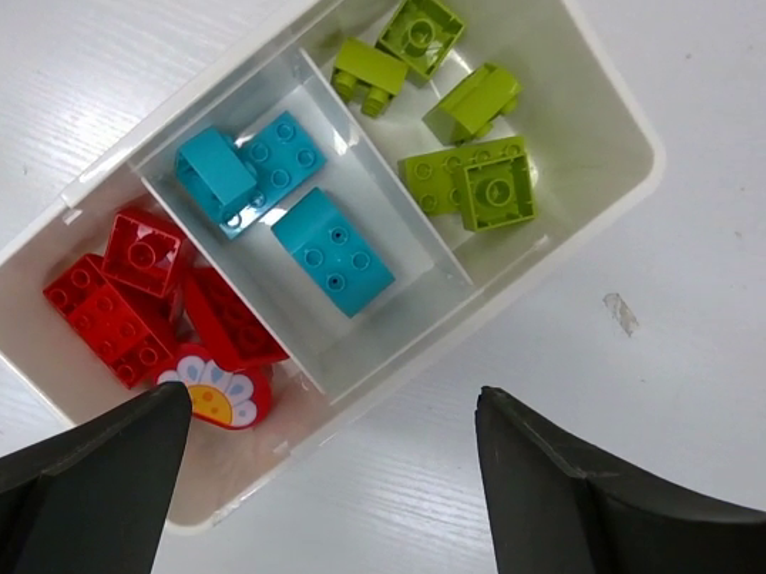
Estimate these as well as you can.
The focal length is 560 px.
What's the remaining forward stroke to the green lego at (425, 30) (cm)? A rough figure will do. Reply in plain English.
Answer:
21 centimeters more.
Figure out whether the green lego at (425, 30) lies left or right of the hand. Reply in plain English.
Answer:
I'm going with right.
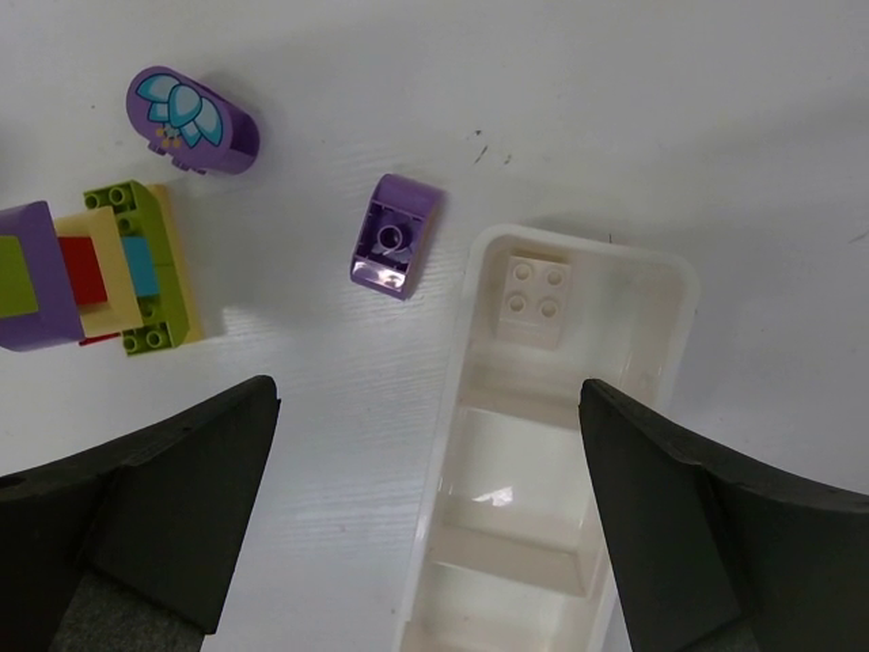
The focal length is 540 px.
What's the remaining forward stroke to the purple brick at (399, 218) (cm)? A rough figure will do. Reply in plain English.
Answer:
14 centimeters more.
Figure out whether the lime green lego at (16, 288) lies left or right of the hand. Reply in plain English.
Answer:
I'm going with left.
